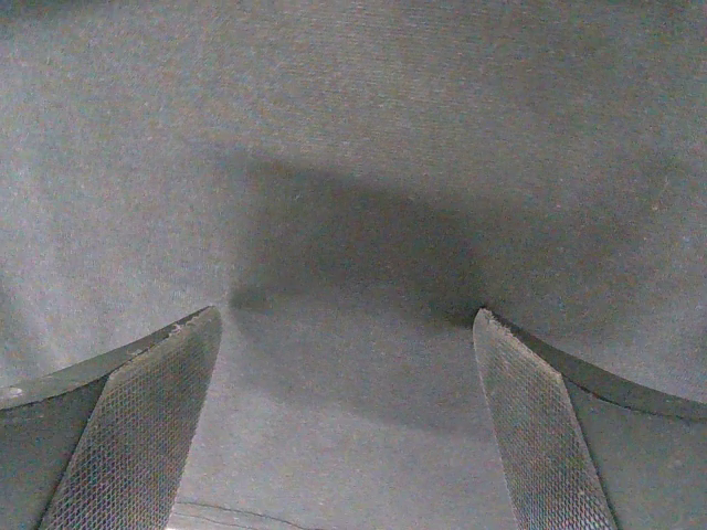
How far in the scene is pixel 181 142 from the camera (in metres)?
0.135

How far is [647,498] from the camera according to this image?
0.061 metres

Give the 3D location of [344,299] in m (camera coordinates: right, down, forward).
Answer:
(-0.007, 0.013, 0.154)

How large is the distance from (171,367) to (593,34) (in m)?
0.138

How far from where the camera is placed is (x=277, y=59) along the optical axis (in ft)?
0.398

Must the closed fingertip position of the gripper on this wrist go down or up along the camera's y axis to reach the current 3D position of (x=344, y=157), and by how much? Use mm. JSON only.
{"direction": "up", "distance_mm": 51}

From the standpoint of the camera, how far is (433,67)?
11.8 centimetres

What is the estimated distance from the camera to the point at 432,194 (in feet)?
0.437

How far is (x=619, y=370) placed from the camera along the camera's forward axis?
153mm

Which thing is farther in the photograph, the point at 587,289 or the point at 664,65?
the point at 587,289

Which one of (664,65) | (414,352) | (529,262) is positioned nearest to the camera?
(664,65)

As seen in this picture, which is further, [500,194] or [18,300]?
[18,300]

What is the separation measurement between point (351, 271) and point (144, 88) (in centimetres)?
8.5

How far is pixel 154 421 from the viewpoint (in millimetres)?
101

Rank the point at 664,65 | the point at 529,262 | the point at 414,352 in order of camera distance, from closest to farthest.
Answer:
1. the point at 664,65
2. the point at 529,262
3. the point at 414,352

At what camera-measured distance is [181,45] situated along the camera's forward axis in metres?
0.123

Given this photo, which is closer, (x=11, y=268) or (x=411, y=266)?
(x=411, y=266)

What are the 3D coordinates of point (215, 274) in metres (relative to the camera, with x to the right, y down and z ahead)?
(-0.053, 0.005, 0.155)

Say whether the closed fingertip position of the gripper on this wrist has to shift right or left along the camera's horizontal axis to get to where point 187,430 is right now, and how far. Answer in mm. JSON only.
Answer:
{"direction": "left", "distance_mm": 44}

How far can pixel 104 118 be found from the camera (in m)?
0.135

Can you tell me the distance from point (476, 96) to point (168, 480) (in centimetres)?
13.0

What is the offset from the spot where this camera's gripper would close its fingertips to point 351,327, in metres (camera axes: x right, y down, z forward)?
(0.002, 0.005, 0.010)

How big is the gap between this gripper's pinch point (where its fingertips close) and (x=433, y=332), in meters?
0.032

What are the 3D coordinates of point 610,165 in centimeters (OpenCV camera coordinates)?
(7.1, -2.8, 12.3)

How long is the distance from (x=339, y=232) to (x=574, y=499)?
0.096 metres

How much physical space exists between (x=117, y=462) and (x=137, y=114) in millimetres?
100

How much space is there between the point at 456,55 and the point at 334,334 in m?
0.100
